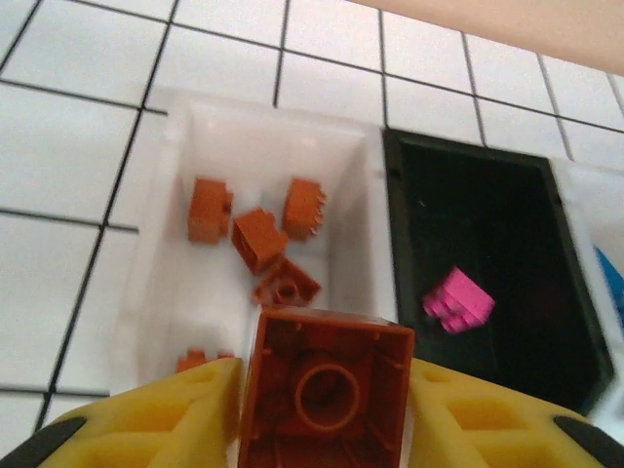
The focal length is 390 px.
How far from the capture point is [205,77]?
318 mm

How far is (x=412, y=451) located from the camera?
2.95 inches

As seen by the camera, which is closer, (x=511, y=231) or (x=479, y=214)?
(x=511, y=231)

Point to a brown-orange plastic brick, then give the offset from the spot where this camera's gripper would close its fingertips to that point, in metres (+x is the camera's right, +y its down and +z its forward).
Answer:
[324,380], offset (0.002, -0.002, -0.007)

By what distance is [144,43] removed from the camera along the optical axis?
1.044 feet

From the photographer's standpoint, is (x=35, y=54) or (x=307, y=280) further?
(x=35, y=54)

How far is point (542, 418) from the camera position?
0.205ft

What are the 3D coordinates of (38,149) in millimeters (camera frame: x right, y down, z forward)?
(-183, -58, 258)

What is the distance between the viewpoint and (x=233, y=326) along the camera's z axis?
0.779 ft

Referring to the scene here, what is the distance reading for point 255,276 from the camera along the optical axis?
0.253 meters

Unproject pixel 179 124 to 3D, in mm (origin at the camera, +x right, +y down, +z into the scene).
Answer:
(-69, -59, 202)

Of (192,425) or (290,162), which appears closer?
(192,425)

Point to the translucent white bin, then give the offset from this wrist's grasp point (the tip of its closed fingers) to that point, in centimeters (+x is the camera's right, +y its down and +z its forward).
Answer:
[184,136], offset (-6.8, -8.7, 11.1)

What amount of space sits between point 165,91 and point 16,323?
7.59 inches

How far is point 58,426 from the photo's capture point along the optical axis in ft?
0.201

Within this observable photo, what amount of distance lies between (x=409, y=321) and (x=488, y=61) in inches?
14.38

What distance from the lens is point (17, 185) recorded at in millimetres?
244

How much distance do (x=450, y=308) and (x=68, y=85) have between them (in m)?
0.316

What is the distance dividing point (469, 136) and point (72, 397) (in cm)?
36.6

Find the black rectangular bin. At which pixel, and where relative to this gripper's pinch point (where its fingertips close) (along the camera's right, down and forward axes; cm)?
(487, 205), offset (13.1, -5.7, 19.1)
